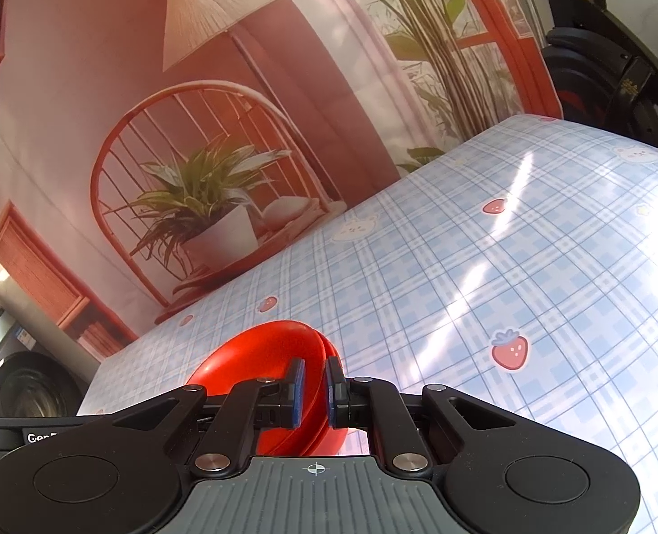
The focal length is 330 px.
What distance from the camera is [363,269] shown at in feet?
1.095

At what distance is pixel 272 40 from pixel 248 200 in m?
0.272

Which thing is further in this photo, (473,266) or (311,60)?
(311,60)

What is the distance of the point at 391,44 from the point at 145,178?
1.519ft

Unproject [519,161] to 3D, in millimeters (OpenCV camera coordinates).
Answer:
(214, -120, 320)

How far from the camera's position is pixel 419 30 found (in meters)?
0.429

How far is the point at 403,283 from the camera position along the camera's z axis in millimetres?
285

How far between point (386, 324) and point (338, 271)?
0.356 feet

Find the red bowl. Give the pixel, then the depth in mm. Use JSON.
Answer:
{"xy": [260, 358], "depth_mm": 208}

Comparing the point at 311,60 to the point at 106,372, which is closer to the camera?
the point at 311,60

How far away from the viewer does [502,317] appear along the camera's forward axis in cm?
20.3

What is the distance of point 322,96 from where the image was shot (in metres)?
0.483

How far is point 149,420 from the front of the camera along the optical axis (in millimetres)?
71

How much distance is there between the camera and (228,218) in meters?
0.560

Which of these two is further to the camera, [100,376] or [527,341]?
[100,376]

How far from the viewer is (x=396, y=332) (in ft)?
0.816

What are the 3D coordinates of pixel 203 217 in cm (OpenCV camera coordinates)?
(-21.7, -8.8, 55.1)

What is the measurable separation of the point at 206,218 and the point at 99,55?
361mm

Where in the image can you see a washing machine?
[26,394]
